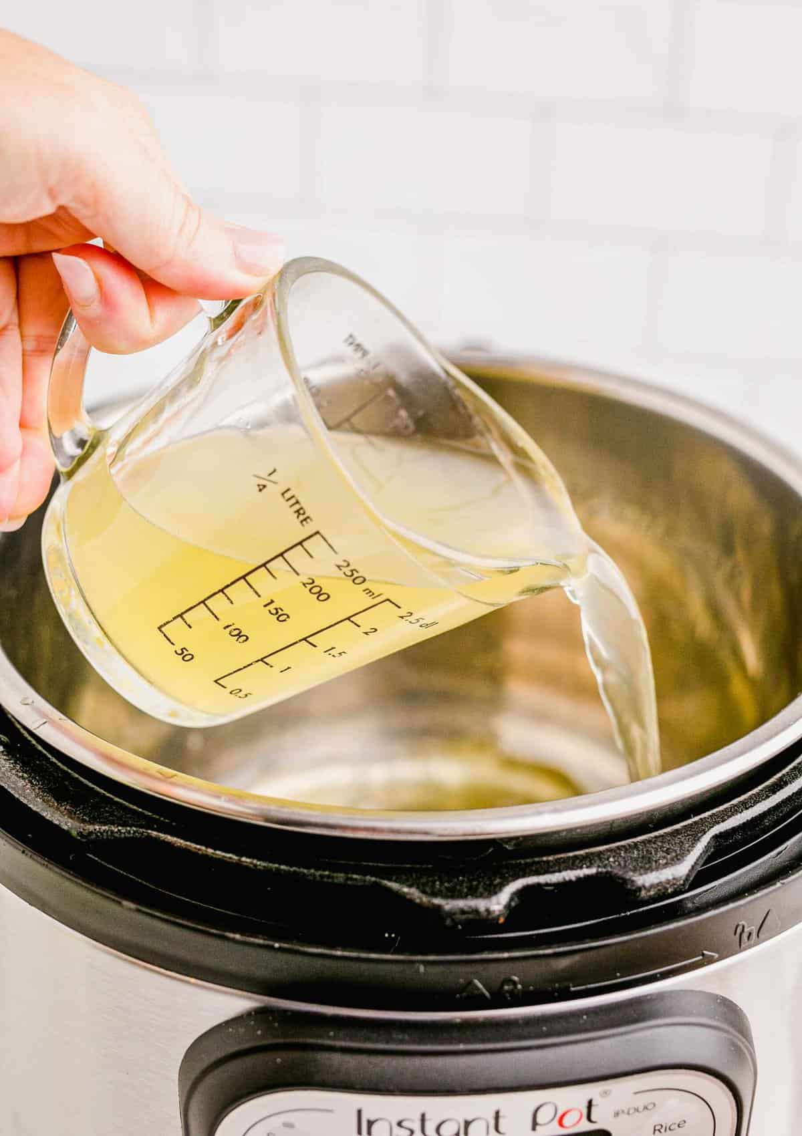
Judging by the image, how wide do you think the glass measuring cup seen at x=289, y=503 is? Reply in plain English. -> I'd put it at 7.9 cm.
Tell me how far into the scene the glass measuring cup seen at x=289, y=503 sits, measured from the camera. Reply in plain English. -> About 37.3 cm.
